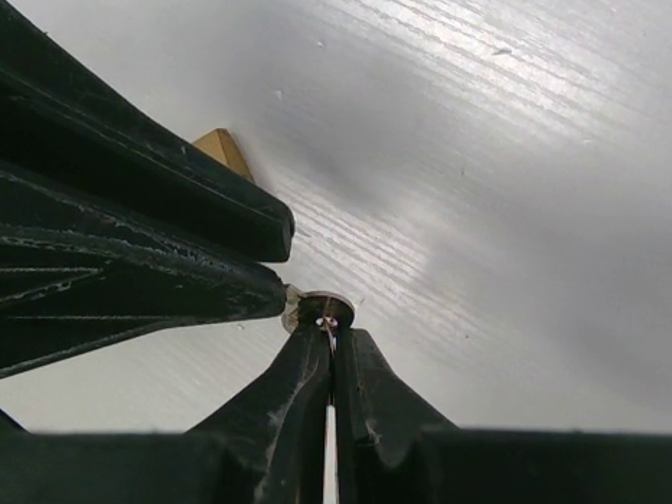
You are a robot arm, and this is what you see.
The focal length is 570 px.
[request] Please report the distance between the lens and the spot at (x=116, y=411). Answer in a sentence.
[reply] The distance between the lens and the spot at (x=116, y=411) is 310 mm.
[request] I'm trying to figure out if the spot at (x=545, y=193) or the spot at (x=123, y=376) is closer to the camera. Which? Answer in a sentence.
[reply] Comparing the spot at (x=545, y=193) with the spot at (x=123, y=376), the nearer to the camera is the spot at (x=545, y=193).
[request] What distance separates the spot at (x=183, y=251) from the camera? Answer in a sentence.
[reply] Looking through the camera, the spot at (x=183, y=251) is about 112 mm away.
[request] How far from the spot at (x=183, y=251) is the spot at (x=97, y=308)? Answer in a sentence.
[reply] From the spot at (x=97, y=308) to the spot at (x=183, y=251) it is 29 mm.
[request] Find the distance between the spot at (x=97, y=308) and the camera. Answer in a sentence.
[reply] The z-distance from the camera to the spot at (x=97, y=308) is 125 mm.
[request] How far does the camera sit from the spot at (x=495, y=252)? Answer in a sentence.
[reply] From the lens, the spot at (x=495, y=252) is about 225 mm away.
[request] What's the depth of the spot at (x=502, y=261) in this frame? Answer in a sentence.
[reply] The spot at (x=502, y=261) has a depth from the camera of 225 mm.
